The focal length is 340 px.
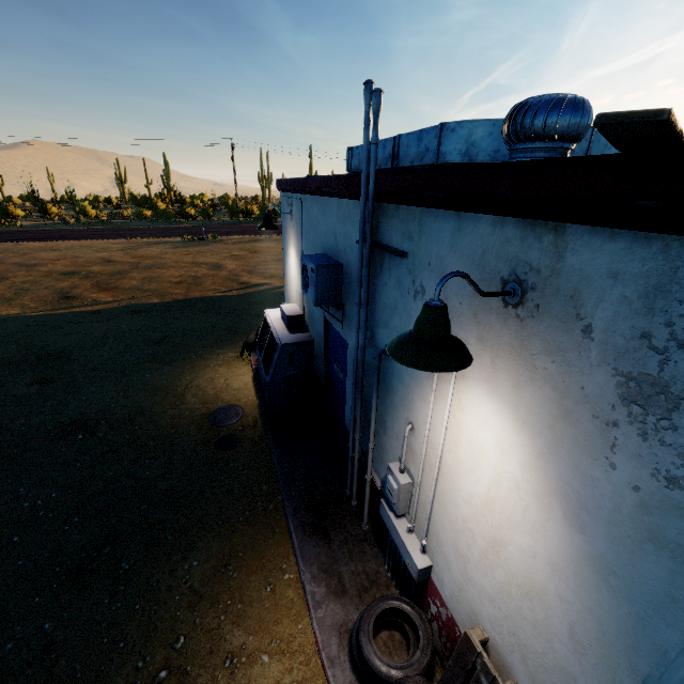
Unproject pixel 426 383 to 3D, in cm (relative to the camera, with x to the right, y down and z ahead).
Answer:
(71, 35, 288)

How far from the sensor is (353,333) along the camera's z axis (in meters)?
4.43

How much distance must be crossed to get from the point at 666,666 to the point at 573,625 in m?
0.44

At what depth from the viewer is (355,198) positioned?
3.73 meters

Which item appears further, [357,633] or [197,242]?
[197,242]

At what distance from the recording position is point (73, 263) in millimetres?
19703

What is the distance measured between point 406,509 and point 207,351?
306 inches

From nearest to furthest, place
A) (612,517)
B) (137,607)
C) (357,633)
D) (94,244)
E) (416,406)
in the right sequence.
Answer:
(612,517)
(416,406)
(357,633)
(137,607)
(94,244)

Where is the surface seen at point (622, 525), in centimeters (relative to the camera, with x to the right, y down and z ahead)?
(123, 80, 150)

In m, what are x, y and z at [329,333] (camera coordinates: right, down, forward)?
(-0.20, -0.13, 5.70)

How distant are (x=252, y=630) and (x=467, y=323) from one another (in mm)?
3789

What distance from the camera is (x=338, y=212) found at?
4449mm

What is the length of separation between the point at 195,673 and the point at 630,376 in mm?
4360

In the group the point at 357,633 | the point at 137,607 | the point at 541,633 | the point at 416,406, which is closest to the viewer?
the point at 541,633

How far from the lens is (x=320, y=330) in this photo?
6000mm

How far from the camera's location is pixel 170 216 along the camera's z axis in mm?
38062

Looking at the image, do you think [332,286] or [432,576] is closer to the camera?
[432,576]

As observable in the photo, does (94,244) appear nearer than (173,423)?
No

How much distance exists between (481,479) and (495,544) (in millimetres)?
423

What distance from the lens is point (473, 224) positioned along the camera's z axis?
2.15 metres

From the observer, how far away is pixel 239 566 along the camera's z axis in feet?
13.6

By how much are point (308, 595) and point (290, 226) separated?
647 cm

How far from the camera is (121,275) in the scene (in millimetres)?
17547
